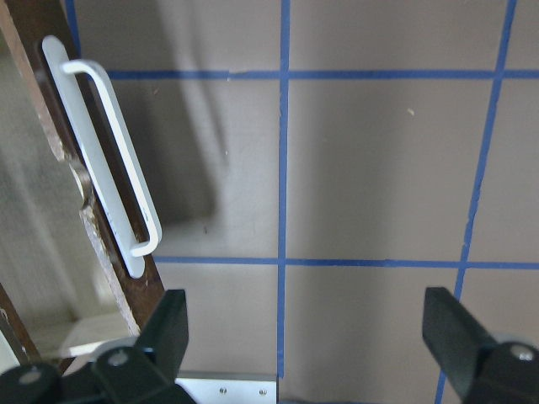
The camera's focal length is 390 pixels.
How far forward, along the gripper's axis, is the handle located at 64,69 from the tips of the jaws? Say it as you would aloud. Sixteen centimetres
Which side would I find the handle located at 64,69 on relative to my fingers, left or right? Left
